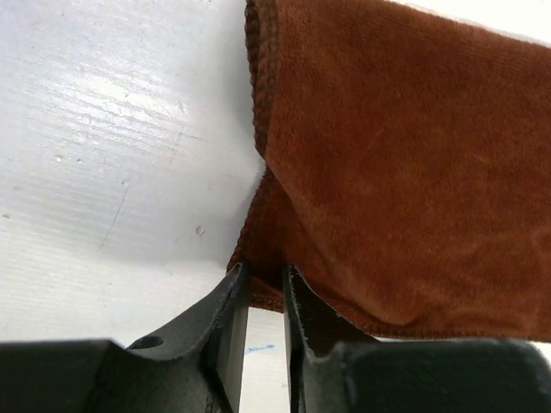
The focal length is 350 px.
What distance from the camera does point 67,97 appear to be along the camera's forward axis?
0.121m

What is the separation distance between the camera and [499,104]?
0.133 meters

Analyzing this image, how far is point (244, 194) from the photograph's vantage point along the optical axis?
0.476ft

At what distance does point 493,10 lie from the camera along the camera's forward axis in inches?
4.82

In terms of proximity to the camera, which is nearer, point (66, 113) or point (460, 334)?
point (66, 113)

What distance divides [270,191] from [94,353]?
4.17 inches

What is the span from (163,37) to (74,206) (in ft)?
0.242

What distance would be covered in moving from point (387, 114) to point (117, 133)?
0.099m

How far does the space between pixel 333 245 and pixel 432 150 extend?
0.181 ft

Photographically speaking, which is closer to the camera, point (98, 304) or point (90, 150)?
point (90, 150)

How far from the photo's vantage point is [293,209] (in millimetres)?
140

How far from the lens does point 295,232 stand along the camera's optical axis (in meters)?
0.144

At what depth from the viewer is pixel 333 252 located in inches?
5.77

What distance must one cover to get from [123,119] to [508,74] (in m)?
0.143

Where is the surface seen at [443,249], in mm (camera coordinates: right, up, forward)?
(78, -20, 160)

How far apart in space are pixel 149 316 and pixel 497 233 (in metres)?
0.170

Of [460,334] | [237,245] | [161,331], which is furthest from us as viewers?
[460,334]

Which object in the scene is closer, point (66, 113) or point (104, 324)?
point (66, 113)

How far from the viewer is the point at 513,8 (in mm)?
123

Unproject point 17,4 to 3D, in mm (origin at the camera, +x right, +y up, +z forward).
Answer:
(-78, 61, 108)

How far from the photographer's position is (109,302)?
0.534ft

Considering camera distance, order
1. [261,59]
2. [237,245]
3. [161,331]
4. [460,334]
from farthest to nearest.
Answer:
[460,334]
[237,245]
[261,59]
[161,331]

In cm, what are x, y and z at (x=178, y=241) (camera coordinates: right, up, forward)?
(-4.2, -1.5, 15.2)
